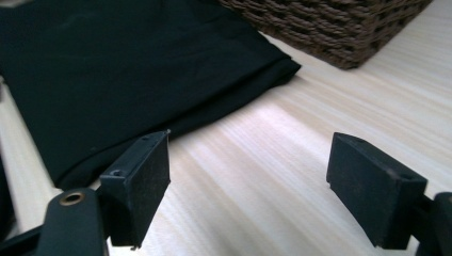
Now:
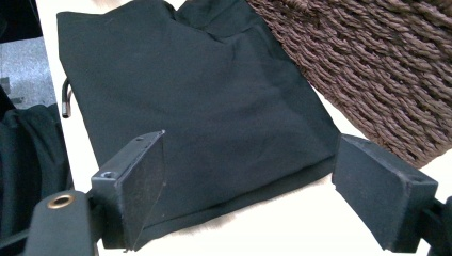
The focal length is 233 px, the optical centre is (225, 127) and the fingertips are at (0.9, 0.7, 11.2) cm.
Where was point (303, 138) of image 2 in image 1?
[238, 55]
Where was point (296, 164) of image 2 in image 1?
[234, 76]
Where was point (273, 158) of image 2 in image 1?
[209, 76]
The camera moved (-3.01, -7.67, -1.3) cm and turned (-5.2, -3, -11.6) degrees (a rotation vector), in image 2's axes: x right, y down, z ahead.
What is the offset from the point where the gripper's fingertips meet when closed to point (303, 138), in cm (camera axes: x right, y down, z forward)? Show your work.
Same point in image 1: (238, 55)
Lens distortion: small
Without the rotation = (238, 55) rotated by (5.2, 3, 11.6) degrees = (268, 36)
Shift in y = 36 − 138 = -102 px
Pixels from centre = 36 − 127 = -91 px
Depth = (focal length × move down − pixels from centre × move ahead) / shift = (233 × (-7.67) − (-91) × (-1.3)) / (-102) = (-1787.11 − 118.3) / (-102) = -1905.41 / (-102) = 18.7 cm
Right of the camera = (x − centre x) × depth / focal length = (303 − 225) × 18.7 / 233 = 6.3 cm
Down from the camera = (y − centre y) × depth / focal length = (138 − 127) × 18.7 / 233 = 0.9 cm
From the fingertips = (right, down, depth) − fingertips = (6.3, 0.9, 18.7) − (0.9, 0.7, 11.2) = (5.4, 0.2, 7.5) cm
If I closed now, would that point be between the fingertips? no
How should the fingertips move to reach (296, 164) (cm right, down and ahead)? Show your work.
Same point in image 1: (234, 76)
Lens distortion: small
Without the rotation = (234, 76) rotated by (5.2, 3, 11.6) degrees = (259, 57)
Shift in y = 57 − 164 = -107 px
Pixels from centre = 57 − 127 = -70 px
Depth = (focal length × move down − pixels from centre × move ahead) / shift = (233 × (-7.67) − (-70) × (-1.3)) / (-107) = (-1787.11 − 91) / (-107) = -1878.11 / (-107) = 17.6 cm
Right of the camera = (x − centre x) × depth / focal length = (296 − 225) × 17.6 / 233 = 5.4 cm
Down from the camera = (y − centre y) × depth / focal length = (164 − 127) × 17.6 / 233 = 2.8 cm
From the fingertips = (right, down, depth) − fingertips = (5.4, 2.8, 17.6) − (0.9, 0.7, 11.2) = (4.5, 2.1, 6.4) cm
If I closed now, would that point be between the fingertips? no
